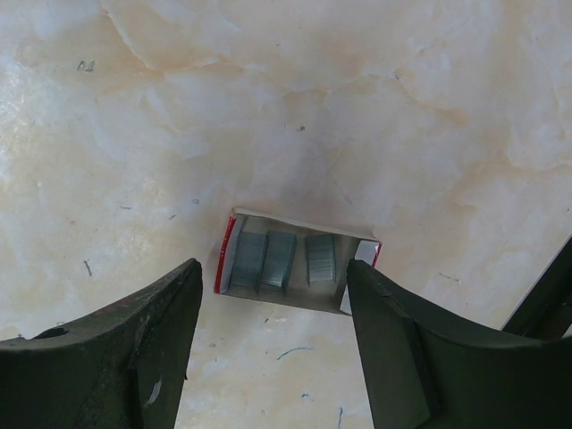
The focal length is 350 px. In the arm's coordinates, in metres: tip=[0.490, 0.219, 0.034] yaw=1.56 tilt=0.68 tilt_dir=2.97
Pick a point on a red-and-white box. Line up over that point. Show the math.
Red-and-white box: at (328, 297)
Going straight down, the gripper lands at: (274, 256)
Gap right in the picture: about 0.027 m
Gap up in the picture: about -0.022 m
Picture right, in the arm's axes = (cos(yaw), sin(yaw)) = (cos(1.56), sin(1.56)) = (0.011, 1.000)
Picture up, in the arm's axes = (-sin(yaw), cos(yaw)) = (-1.000, 0.011)
Move = gap right * picture right + gap up * picture up = 0.027 * (0.011, 1.000) + (-0.022) * (-1.000, 0.011) = (0.022, 0.027) m
Target = tip + move = (0.490, 0.219) + (0.022, 0.027) = (0.512, 0.246) m
Distance to move = sqrt(0.022^2 + 0.027^2) = 0.035 m
Lined up to begin with (within 0.02 m)? 0.035 >= 0.02, so no
